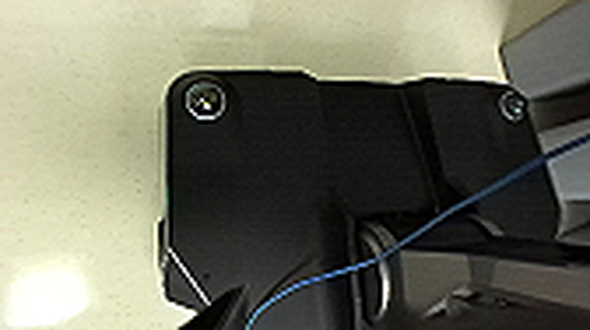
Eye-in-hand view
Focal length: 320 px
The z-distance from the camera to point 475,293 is 26.6 cm.
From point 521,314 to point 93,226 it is 71.1 cm.
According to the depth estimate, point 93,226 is 64.6 cm from the camera.
